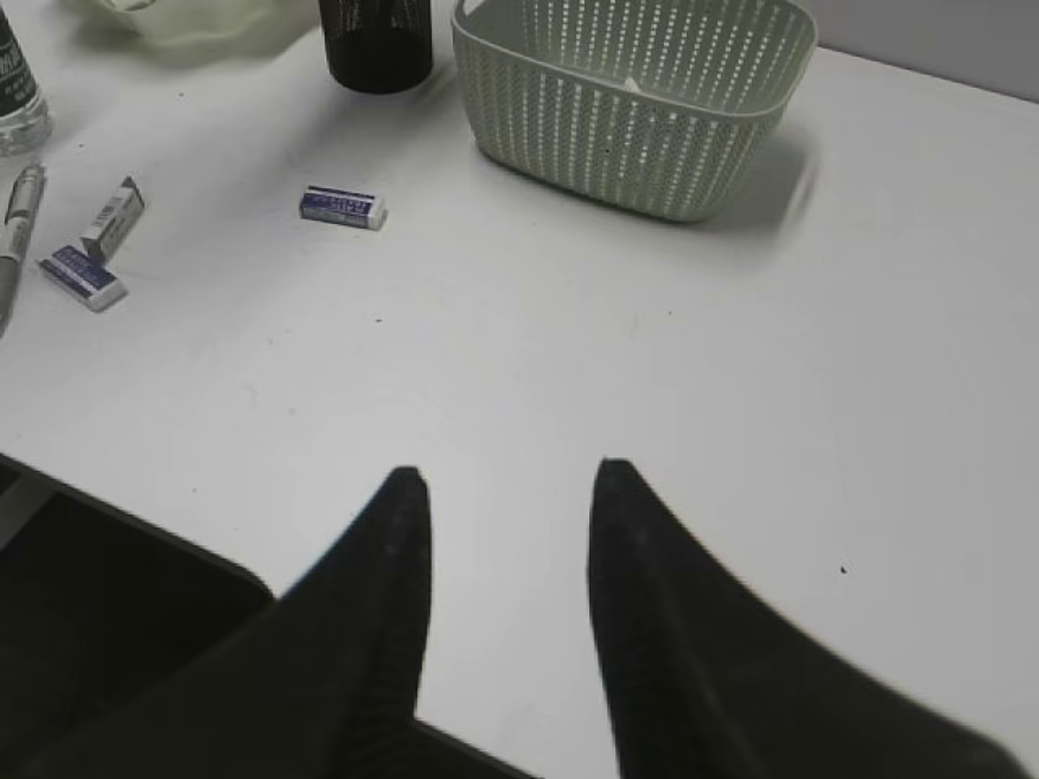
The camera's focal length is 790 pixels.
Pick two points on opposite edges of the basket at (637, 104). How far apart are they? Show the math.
Physical size ≈ 19.1 cm
Opposite edges: (466, 111), (783, 111)
Apparent size = 783 - 466 = 317 px
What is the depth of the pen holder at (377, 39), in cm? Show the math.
Physical size ≈ 7.2 cm
Opposite edges: (327, 47), (431, 47)
Apparent size = 431 - 327 = 104 px
Distance from the camera = focal length * physical size / apparent size = 790 * 7.2 / 104 = 54.7 cm
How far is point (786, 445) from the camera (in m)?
0.40
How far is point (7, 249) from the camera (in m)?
0.46
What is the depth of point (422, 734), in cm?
31.5
